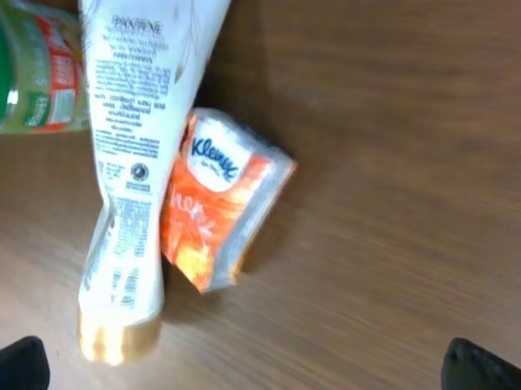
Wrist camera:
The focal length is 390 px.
<question>How wide should I open the fingers to get around the packet at x=232, y=170? In millimeters, please.</question>
<answer>It measures about 48 millimeters.</answer>
<question>camera to the tube at x=149, y=36 distance pls
In millimeters, please.</question>
<answer>172 millimeters, roughly.</answer>
<question>What's your best estimate of how long the packet at x=232, y=170 is? In millimeters, please.</question>
<answer>Probably 75 millimeters.</answer>
